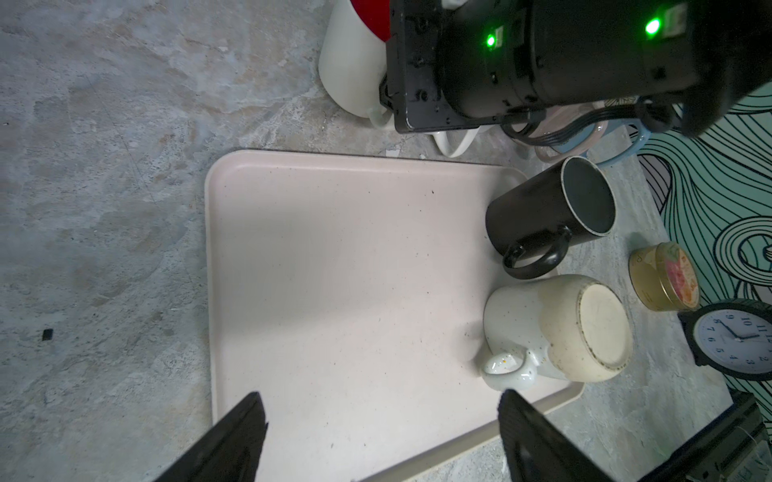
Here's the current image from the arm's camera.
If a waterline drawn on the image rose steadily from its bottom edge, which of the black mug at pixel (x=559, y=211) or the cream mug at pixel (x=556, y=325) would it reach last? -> The black mug
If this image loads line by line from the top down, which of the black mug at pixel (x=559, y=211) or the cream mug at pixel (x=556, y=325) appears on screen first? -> The black mug
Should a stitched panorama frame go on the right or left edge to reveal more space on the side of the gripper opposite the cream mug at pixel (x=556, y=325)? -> Left
